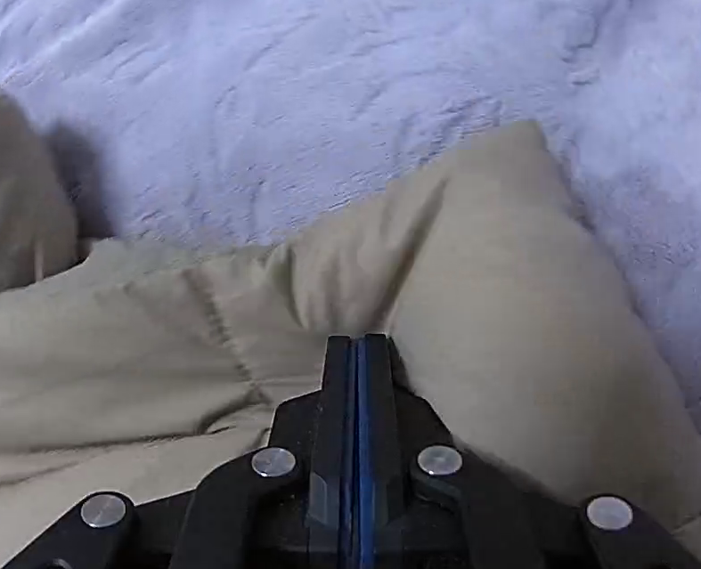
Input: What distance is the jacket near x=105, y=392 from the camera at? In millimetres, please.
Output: 127 millimetres.
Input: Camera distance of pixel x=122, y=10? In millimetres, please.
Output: 204 millimetres.
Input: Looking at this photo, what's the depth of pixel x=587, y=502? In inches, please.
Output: 2.9 inches.
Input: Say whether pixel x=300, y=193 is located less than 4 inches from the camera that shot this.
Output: No.
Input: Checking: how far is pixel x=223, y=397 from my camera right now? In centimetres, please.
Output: 12.7 centimetres.
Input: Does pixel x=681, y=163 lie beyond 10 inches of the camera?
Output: No.
